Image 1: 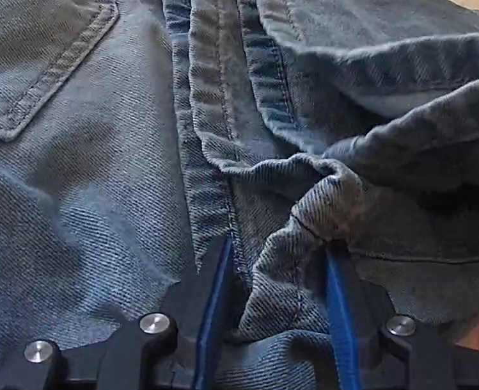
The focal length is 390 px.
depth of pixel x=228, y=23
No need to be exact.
16 centimeters
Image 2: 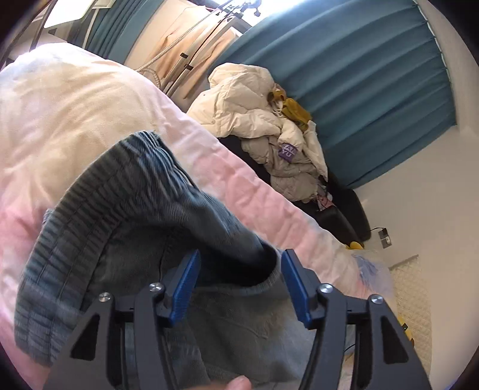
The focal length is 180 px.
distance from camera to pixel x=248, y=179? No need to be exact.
38 centimeters
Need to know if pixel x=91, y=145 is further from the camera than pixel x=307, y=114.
no
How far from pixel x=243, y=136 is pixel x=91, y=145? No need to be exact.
70 centimeters
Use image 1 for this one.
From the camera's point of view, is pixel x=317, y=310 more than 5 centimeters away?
yes
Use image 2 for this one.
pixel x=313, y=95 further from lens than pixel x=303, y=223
yes
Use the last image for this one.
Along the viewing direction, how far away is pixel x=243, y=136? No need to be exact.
79 centimeters
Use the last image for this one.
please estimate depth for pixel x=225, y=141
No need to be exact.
82 centimeters
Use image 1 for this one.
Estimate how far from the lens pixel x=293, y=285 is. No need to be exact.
11 centimeters
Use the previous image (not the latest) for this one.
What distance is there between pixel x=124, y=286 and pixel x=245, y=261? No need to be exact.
4 centimeters
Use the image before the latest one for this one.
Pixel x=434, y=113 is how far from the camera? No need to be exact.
10 centimeters
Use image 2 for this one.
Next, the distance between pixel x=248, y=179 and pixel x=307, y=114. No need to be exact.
82 centimeters
